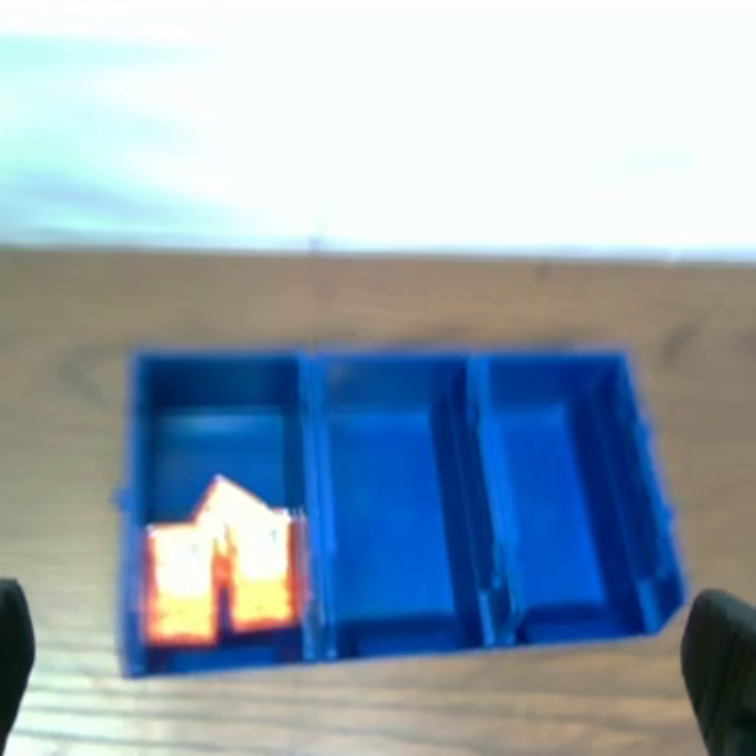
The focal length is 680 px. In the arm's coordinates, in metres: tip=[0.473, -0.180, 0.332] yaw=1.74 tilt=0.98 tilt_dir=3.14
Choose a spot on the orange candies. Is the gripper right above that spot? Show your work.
Orange candies: pixel (223, 572)
Spot straight below the gripper: (229, 707)
Error right in the picture ~ -0.013 m
Error up in the picture ~ 0.067 m
Picture right, in the arm's axes = (cos(yaw), sin(yaw)) = (cos(1.74), sin(1.74)) = (-0.168, 0.986)
Picture up, in the arm's axes = (-sin(yaw), cos(yaw)) = (-0.986, -0.168)
Move = error right * picture right + error up * picture up = -0.013 * (-0.168, 0.986) + 0.067 * (-0.986, -0.168) = (-0.064, -0.024) m
New position = tip + move = (0.473, -0.180) + (-0.064, -0.024) = (0.409, -0.204) m
Distance to move = sqrt((-0.064)**2 + (-0.024)**2) = 0.068 m
Lined up (within 0.02 m)? 0.068 >= 0.02, so no
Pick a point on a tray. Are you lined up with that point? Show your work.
Tray: pixel (395, 505)
Spot straight below the gripper: (229, 707)
Error right in the picture ~ 0.093 m
Error up in the picture ~ 0.124 m
Picture right, in the arm's axes = (cos(yaw), sin(yaw)) = (cos(1.74), sin(1.74)) = (-0.168, 0.986)
Picture up, in the arm's axes = (-sin(yaw), cos(yaw)) = (-0.986, -0.168)
Move = error right * picture right + error up * picture up = 0.093 * (-0.168, 0.986) + 0.124 * (-0.986, -0.168) = (-0.138, 0.071) m
New position = tip + move = (0.473, -0.180) + (-0.138, 0.071) = (0.335, -0.109) m
Distance to move = sqrt((-0.138)**2 + 0.071**2) = 0.155 m
Lined up (within 0.02 m)? 0.155 >= 0.02, so no
